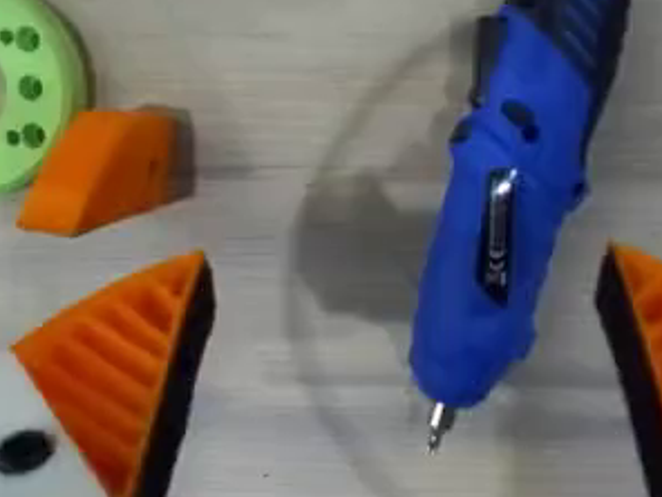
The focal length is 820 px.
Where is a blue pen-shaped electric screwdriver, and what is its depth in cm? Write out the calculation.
Pixel: (549, 41)
Opposite edges: (451, 150), (584, 180)
Size in pixels = sqrt((584 - 451)**2 + (180 - 150)**2) = 136 px
True size ~ 5.2 cm
Distance from the camera = focal length * true size / size in pixels = 820 * 5.2 / 136 = 31.4 cm
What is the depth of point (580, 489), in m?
0.36
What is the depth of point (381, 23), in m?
0.34
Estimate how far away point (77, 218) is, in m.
0.27
